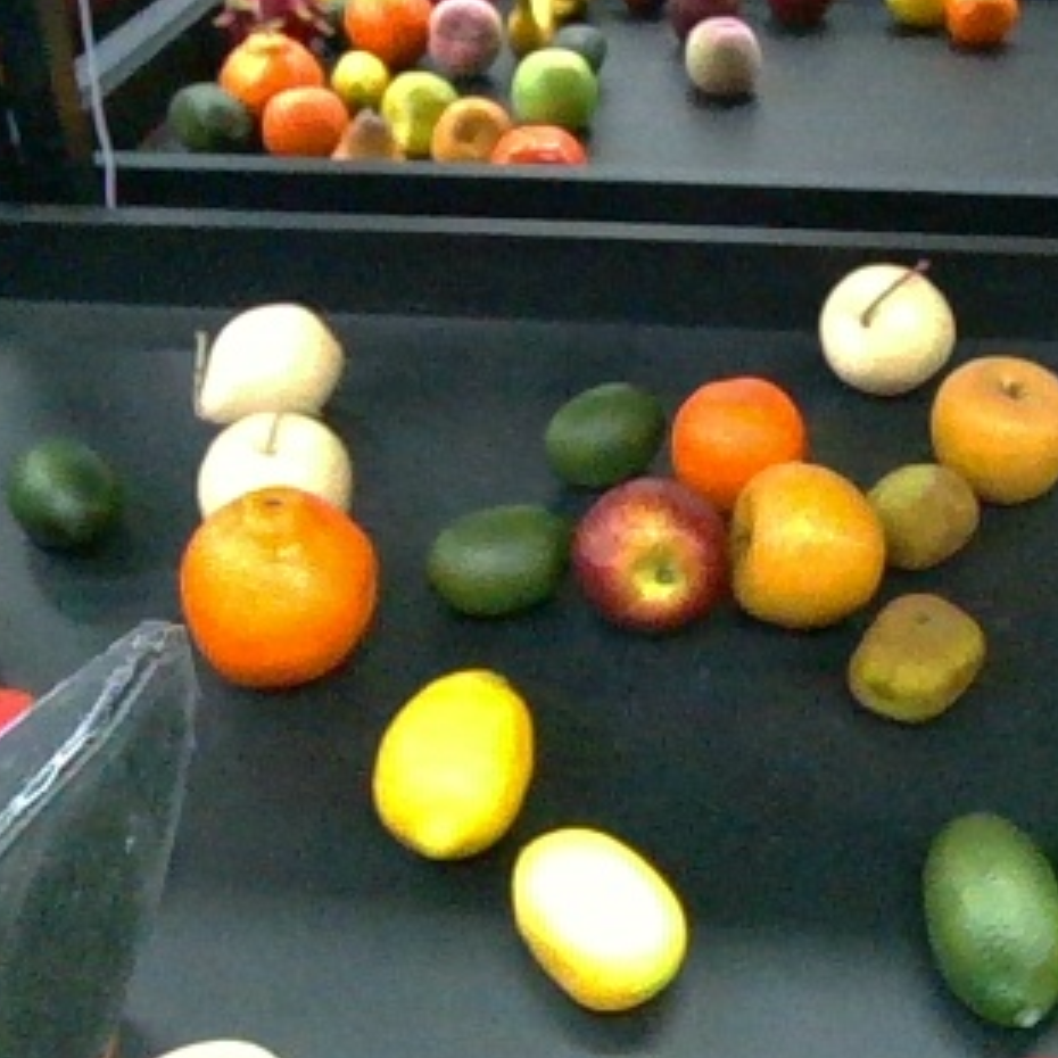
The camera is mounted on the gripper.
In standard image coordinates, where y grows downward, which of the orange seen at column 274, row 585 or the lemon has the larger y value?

the lemon

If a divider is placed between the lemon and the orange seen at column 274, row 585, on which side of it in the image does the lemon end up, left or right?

right

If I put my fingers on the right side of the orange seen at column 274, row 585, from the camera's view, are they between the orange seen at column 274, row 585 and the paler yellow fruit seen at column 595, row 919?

yes

